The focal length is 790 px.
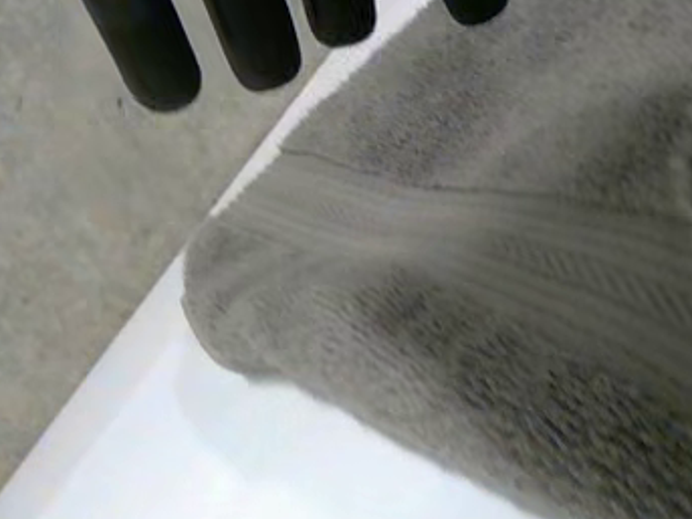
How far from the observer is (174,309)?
541mm

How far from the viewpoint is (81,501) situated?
0.467m

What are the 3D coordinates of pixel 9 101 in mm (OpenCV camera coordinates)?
(-232, -111, 576)

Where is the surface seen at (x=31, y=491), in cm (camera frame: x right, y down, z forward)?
(-20.5, 15.2, 56.3)

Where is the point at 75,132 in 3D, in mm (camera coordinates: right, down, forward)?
(-192, -93, 591)

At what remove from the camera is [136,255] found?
62.1 cm

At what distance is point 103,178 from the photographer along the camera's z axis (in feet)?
1.979

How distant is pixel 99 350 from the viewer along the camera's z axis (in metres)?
0.627

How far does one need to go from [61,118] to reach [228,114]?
0.117m

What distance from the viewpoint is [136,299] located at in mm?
627

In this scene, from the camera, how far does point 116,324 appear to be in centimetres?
62.7

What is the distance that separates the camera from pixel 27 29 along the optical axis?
56.9cm

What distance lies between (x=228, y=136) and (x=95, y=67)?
4.14 inches

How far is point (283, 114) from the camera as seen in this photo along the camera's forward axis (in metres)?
0.627
